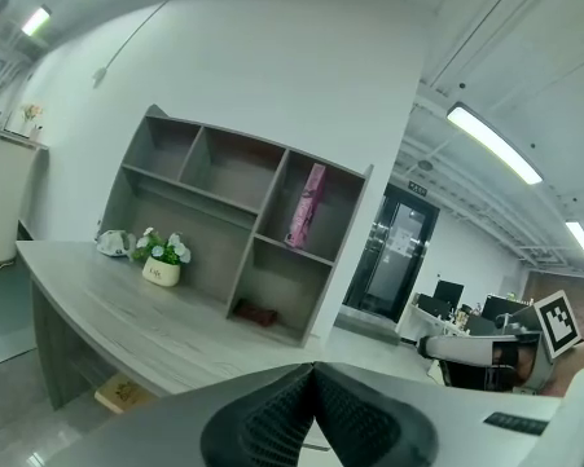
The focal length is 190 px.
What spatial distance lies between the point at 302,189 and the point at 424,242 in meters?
3.659

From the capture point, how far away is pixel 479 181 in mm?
2105

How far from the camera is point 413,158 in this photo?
2.385 meters

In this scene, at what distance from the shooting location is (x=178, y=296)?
58.3 cm

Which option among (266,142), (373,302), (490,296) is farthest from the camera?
(373,302)

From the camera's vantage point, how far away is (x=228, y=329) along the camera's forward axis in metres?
0.508

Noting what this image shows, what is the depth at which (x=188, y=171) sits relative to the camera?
0.642 m

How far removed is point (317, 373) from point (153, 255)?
66.1 cm

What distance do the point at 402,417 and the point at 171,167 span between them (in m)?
0.956

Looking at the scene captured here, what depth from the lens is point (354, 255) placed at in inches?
26.80

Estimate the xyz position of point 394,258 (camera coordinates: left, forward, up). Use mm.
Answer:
(-1952, 3399, -441)

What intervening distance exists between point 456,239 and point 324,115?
4079mm

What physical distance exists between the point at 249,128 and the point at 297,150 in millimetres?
302

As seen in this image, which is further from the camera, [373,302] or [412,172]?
[373,302]

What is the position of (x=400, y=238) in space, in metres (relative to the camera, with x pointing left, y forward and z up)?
(-2.080, 3.408, -0.060)

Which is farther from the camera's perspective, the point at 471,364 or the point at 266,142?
the point at 266,142

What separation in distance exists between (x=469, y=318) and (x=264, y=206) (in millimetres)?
2792

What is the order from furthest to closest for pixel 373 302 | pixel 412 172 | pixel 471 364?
pixel 373 302 > pixel 412 172 > pixel 471 364

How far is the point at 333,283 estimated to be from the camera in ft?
2.231

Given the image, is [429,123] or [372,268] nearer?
[429,123]

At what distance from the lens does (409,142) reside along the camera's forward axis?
7.218 ft

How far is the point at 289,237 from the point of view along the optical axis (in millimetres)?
535

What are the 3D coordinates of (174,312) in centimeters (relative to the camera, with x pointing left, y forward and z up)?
(33.4, 48.3, -20.9)
